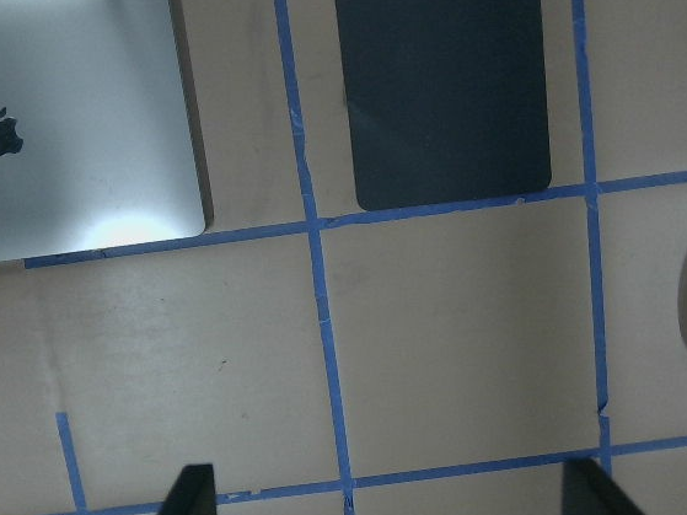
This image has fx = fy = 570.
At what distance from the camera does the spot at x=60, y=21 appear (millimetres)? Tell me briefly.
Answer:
The spot at x=60, y=21 sits 457 millimetres from the camera.
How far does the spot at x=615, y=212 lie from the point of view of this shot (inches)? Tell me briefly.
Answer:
The distance between the lens and the spot at x=615, y=212 is 19.2 inches.
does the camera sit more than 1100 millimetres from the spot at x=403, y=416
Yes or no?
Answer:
no
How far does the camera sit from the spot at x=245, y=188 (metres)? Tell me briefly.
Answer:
Looking through the camera, the spot at x=245, y=188 is about 0.483 metres away.
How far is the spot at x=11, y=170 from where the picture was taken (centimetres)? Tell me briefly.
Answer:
The z-distance from the camera to the spot at x=11, y=170 is 47.3 centimetres.
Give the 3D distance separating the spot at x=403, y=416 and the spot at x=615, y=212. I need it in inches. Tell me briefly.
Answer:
The spot at x=403, y=416 and the spot at x=615, y=212 are 10.1 inches apart.
